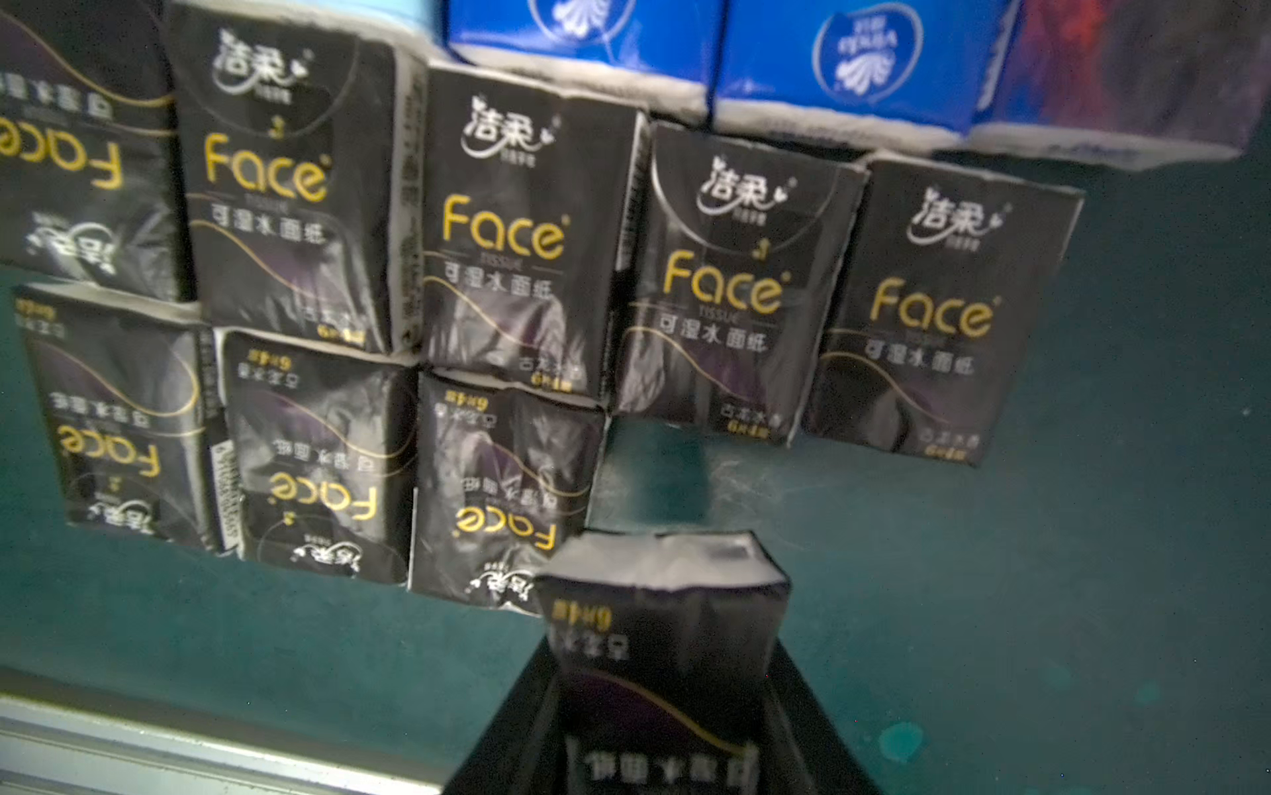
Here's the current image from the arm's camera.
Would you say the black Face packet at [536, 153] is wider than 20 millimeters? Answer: Yep
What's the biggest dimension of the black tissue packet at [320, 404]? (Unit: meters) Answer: 0.062
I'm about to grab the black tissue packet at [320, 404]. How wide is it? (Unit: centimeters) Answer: 4.4
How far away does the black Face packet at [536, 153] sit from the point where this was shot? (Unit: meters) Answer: 0.094
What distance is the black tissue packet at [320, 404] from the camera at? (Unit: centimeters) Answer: 11.1
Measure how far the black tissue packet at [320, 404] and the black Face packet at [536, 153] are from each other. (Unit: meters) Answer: 0.078
